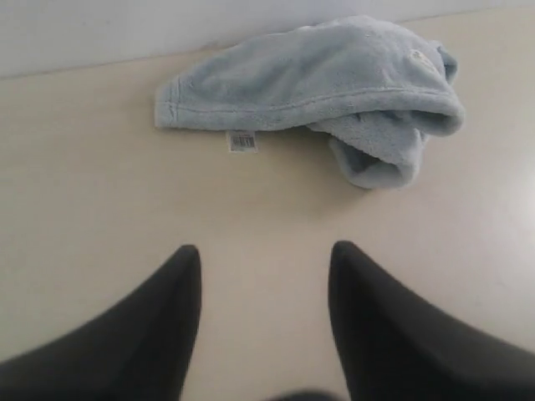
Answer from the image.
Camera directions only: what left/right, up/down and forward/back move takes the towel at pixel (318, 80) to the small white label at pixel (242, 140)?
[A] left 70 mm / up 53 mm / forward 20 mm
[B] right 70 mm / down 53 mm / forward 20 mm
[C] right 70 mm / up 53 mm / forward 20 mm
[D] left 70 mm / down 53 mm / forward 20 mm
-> [D] left 70 mm / down 53 mm / forward 20 mm
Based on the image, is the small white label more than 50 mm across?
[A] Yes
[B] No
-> [B] No
